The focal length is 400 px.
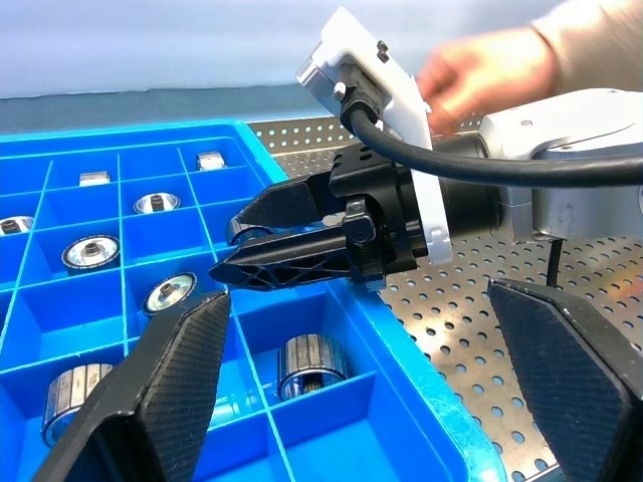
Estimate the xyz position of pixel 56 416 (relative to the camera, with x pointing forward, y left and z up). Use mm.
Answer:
(175, 117, -76)

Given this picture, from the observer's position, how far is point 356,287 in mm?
196

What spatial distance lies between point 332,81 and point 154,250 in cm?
19.2

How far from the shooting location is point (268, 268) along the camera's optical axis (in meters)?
0.185

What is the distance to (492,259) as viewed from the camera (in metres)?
0.377

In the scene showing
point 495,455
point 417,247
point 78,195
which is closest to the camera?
point 495,455

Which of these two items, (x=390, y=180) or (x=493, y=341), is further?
(x=493, y=341)

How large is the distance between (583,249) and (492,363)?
0.214 m

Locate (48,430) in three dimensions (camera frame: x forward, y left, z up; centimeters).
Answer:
(17.6, 12.1, -8.2)

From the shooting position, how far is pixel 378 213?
16.7cm

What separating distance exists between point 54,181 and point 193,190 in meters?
0.110

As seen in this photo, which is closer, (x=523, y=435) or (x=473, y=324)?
(x=523, y=435)

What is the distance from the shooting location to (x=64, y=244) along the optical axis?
0.260 meters

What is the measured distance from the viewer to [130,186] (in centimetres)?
29.5

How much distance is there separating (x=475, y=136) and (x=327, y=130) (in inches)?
16.41

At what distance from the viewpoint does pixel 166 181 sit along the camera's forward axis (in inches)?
12.07

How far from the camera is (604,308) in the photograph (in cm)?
33.5

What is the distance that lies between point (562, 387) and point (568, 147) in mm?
102

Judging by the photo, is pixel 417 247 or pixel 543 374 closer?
pixel 543 374

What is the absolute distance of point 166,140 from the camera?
0.351 meters

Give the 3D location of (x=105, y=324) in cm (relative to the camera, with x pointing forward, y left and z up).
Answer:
(24.4, 13.2, -4.9)

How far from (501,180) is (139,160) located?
1.039 feet

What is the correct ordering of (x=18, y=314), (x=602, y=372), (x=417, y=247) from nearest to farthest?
(x=602, y=372)
(x=417, y=247)
(x=18, y=314)
